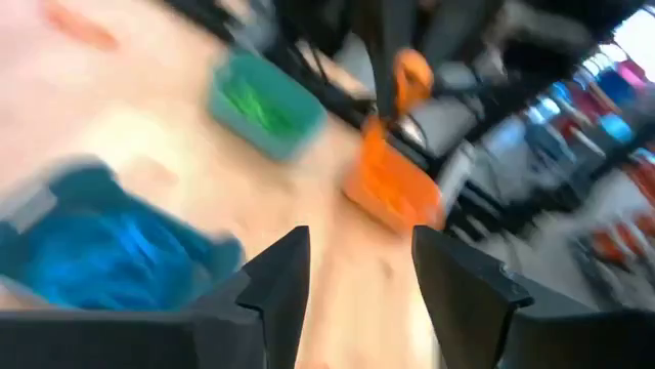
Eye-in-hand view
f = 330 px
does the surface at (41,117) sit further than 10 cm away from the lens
yes
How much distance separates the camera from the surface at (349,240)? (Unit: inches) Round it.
The camera is 18 in from the surface at (349,240).
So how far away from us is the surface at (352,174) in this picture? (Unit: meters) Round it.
Somewhere near 0.47 m.
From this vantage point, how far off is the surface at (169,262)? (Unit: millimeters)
Depth: 272 mm.
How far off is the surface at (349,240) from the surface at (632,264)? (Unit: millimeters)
My estimate is 3516 mm.
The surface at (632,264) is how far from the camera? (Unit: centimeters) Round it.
Approximately 279 cm.
